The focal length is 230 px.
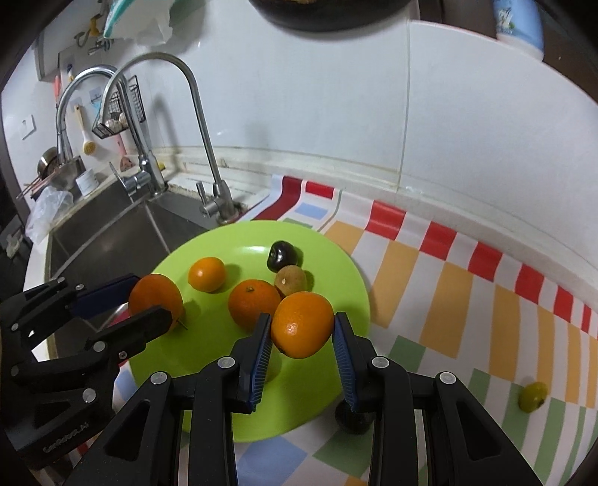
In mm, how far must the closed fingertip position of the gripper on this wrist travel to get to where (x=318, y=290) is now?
71

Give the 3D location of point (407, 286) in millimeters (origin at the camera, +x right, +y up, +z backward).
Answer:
(101, -28, -204)

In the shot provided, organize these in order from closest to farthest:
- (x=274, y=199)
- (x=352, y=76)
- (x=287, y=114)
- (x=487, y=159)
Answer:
1. (x=487, y=159)
2. (x=352, y=76)
3. (x=287, y=114)
4. (x=274, y=199)

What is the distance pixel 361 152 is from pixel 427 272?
0.160 m

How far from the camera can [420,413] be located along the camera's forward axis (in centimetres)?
11.4

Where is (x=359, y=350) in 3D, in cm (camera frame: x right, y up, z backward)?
(2.2, -3.6, -8.3)

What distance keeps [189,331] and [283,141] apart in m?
0.276

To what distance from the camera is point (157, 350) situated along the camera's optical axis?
0.159 metres

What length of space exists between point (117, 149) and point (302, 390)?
110.8cm

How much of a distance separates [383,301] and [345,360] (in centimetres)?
12.5

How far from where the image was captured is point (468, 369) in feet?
0.447

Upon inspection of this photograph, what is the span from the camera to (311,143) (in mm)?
284

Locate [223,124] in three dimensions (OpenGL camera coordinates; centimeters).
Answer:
(-13.9, 23.5, -34.1)

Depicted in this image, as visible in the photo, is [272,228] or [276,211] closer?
[272,228]

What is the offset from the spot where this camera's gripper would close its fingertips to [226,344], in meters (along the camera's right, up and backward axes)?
(-0.063, -0.034, -0.042)

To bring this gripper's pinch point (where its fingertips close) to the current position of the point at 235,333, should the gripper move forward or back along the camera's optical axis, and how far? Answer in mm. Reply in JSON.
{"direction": "forward", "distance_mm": 49}

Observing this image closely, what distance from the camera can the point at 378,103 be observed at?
0.199 m

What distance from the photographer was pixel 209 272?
196mm

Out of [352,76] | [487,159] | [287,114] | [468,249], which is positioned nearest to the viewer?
[487,159]

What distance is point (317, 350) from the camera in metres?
0.108

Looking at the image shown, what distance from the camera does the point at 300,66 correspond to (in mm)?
209

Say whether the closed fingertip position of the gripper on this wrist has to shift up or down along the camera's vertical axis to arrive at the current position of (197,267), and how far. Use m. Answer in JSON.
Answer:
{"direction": "up", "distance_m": 0.027}

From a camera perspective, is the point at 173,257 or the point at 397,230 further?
the point at 397,230

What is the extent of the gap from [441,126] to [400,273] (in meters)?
0.162

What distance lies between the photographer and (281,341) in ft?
0.343

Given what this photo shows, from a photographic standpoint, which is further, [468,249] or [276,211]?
[276,211]

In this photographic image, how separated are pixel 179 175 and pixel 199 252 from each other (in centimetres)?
35.3
